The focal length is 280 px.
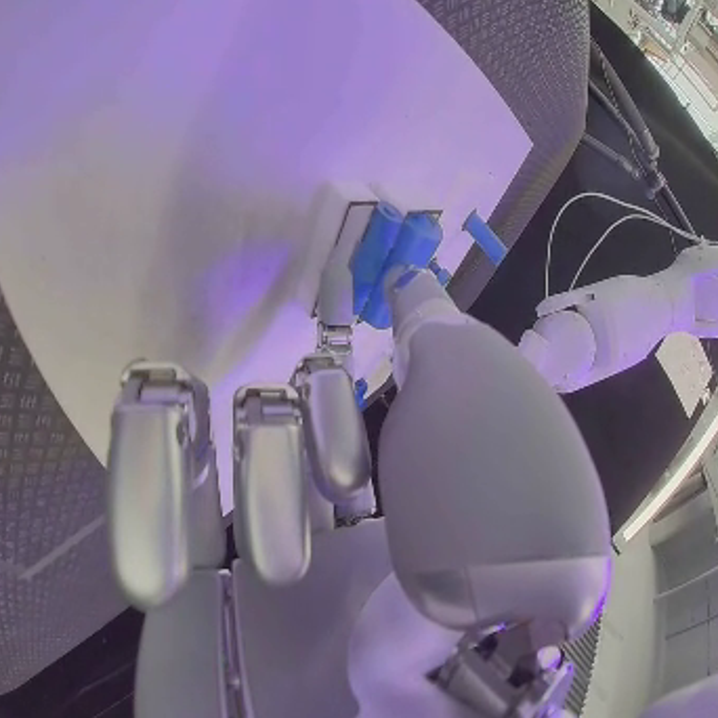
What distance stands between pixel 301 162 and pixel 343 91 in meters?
0.026

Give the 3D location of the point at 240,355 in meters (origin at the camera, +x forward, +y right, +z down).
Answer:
(0.144, -0.063, -0.001)

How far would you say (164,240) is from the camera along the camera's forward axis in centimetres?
7.6

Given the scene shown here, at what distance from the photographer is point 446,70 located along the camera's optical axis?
0.105m

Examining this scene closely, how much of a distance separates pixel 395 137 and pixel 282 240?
0.066 meters

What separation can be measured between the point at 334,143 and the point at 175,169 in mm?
60

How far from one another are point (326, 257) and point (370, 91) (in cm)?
6.1

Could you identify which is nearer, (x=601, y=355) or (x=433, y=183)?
(x=433, y=183)

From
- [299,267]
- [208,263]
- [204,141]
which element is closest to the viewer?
[204,141]

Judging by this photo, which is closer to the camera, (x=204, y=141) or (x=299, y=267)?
(x=204, y=141)

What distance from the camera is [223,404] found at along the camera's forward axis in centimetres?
16.0

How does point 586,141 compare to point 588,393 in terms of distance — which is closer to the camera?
point 586,141

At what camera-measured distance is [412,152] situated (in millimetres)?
132

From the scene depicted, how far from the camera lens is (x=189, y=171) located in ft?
0.223

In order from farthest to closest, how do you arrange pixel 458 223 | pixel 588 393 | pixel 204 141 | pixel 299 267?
pixel 588 393 > pixel 458 223 > pixel 299 267 > pixel 204 141

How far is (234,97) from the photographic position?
0.062 metres

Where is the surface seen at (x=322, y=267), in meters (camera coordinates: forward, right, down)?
(0.131, -0.018, -0.035)

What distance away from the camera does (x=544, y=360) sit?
312 millimetres

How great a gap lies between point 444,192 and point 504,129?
0.256ft

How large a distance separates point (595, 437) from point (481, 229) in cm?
100.2

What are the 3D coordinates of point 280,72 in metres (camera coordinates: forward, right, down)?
(0.066, -0.025, -0.068)

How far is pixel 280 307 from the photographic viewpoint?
5.64 inches

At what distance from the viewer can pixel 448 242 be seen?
25.0 centimetres
